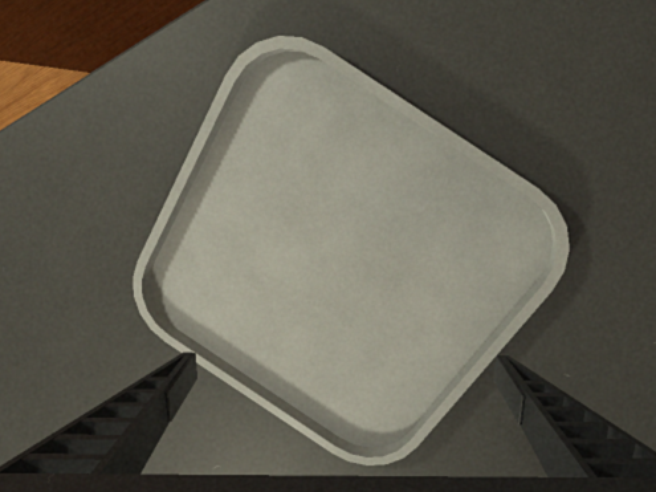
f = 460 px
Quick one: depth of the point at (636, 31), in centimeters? roughly 21.4 centimeters
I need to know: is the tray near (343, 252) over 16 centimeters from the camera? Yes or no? yes
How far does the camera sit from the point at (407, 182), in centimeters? roughly 25.4 centimeters
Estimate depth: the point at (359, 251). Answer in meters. roughly 0.270 meters
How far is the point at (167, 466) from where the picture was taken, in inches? roughly 13.8 inches
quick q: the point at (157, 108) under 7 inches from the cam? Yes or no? no
